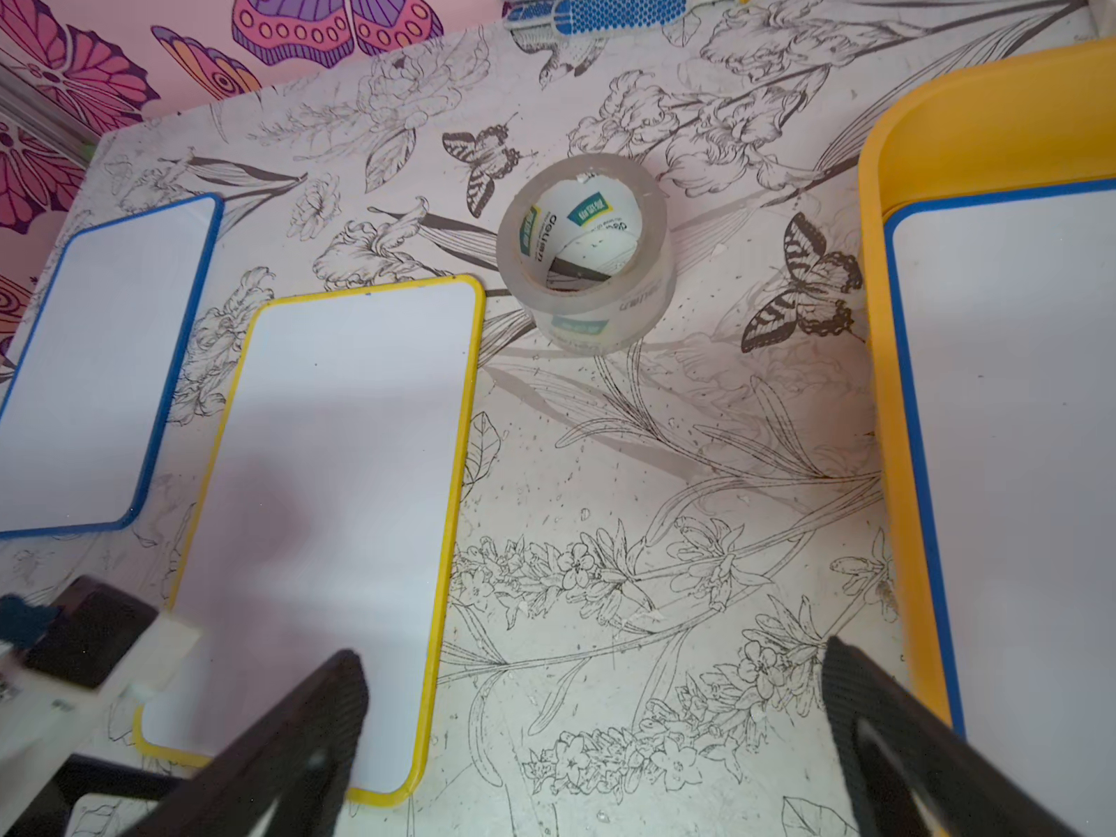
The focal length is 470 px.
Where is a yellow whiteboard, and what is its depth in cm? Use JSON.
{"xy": [340, 471], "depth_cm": 32.3}
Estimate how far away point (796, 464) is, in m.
0.246
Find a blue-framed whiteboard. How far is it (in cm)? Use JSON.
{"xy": [94, 363], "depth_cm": 43.3}
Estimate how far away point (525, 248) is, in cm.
29.1
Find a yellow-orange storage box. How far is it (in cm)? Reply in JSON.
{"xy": [1022, 109], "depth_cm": 21.5}
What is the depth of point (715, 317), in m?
0.284
